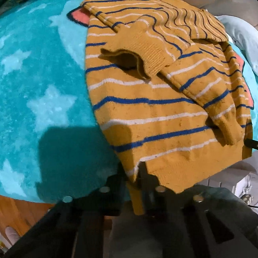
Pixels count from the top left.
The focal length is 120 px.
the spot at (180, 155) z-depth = 5 inches.
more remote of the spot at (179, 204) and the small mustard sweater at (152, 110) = The small mustard sweater at (152, 110).
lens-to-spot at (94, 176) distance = 5 inches.
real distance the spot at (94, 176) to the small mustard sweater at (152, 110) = 4 inches.
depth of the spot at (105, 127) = 5 inches.
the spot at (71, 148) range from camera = 4 inches.
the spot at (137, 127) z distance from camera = 5 inches.
